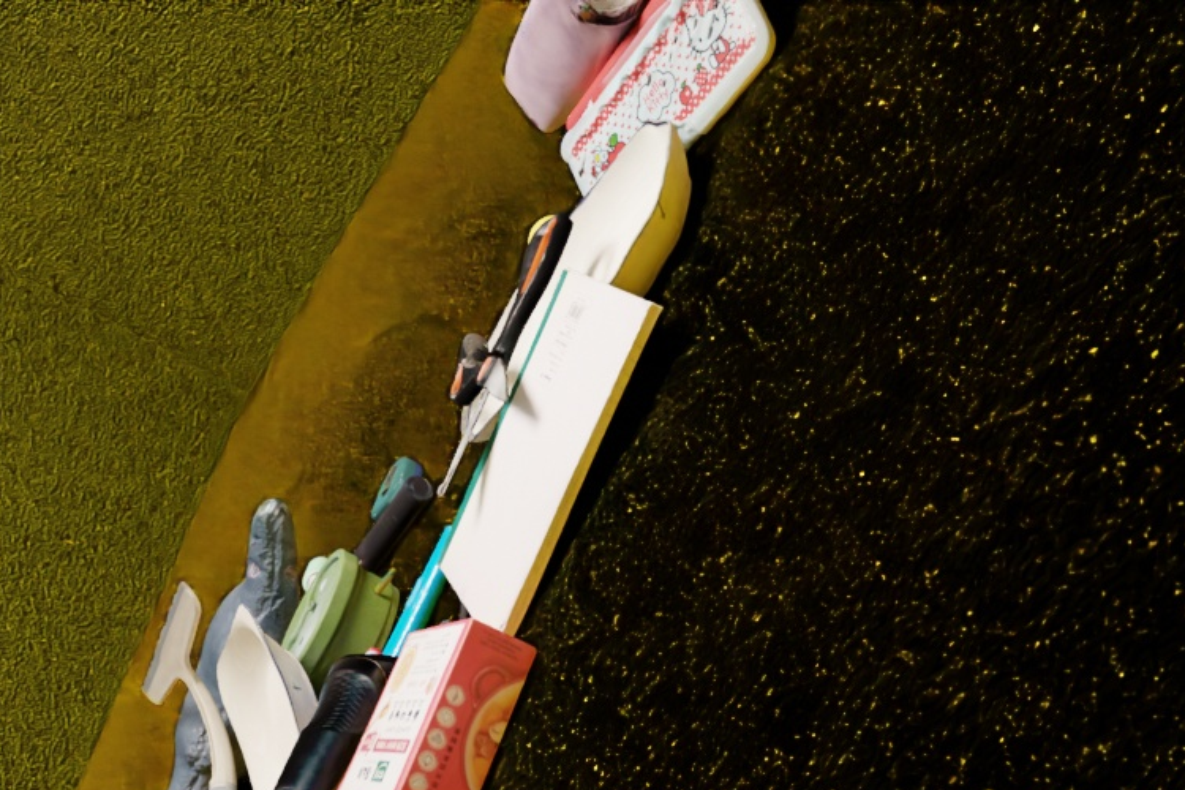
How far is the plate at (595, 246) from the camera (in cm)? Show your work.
Edges: (673, 127), (462, 441)
Real size ≈ 25.4 cm
Size in pixels = √((673 - 462)² + (441 - 127)²) = 378 px
Focal length ≈ 1450 px
Depth = focal length × real size / size in pixels = 1450 × 25.4 / 378 = 97.4 cm
